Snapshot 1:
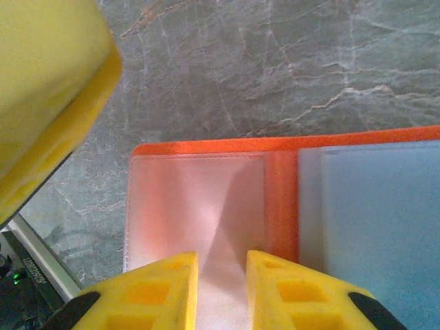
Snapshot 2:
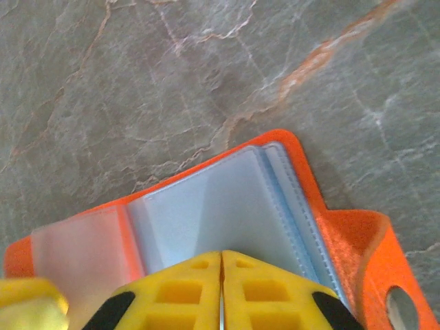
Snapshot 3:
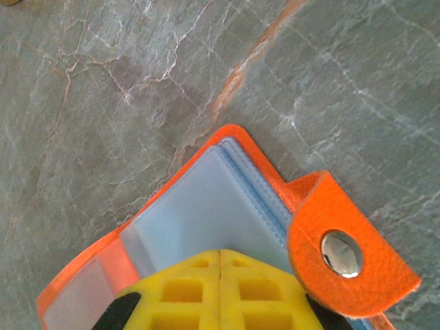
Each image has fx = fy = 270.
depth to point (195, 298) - 73 mm
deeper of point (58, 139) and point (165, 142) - point (58, 139)
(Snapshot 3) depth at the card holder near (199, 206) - 101 mm
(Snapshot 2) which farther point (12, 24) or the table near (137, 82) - point (12, 24)
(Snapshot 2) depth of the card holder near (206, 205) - 98 mm
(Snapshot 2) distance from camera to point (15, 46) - 180 mm
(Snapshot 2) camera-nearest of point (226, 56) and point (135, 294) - point (135, 294)
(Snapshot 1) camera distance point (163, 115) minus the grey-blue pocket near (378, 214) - 73 mm
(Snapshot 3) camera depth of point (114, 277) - 128 mm
